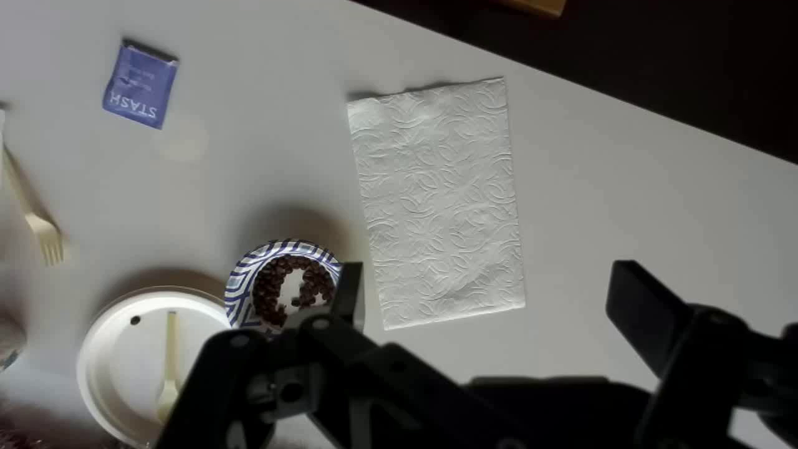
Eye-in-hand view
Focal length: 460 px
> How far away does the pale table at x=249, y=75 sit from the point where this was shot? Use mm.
504 millimetres.
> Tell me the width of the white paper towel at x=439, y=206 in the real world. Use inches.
7.2 inches.
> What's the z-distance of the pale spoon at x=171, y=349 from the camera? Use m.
0.563 metres.
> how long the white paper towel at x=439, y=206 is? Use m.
0.283 metres.
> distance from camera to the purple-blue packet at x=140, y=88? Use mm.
492 millimetres.
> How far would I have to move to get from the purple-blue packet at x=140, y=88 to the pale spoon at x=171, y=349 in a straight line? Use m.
0.308 metres.
